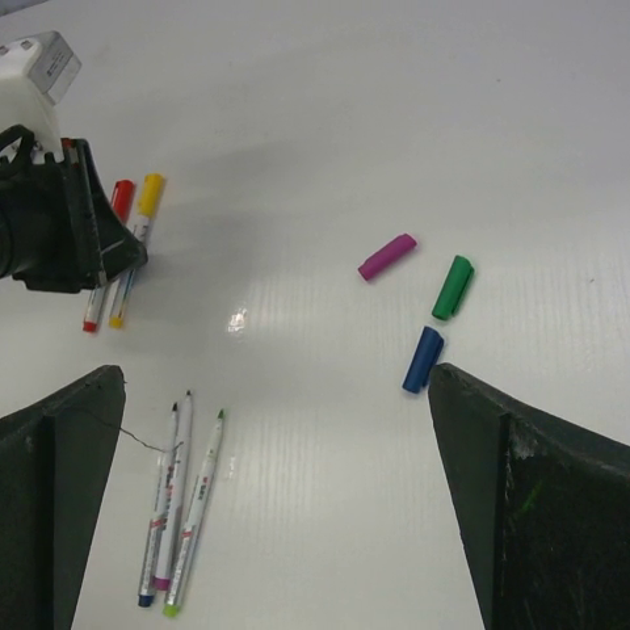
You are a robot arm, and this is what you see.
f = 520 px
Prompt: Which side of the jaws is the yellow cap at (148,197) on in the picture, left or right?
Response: Left.

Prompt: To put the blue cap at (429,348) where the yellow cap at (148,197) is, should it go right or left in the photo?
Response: Left.

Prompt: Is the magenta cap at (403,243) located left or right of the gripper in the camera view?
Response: Right.

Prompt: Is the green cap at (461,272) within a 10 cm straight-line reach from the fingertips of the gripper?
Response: No.

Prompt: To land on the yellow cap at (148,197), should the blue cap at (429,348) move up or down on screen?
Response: Up.

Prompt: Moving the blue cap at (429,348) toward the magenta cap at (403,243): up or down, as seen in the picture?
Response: Up.

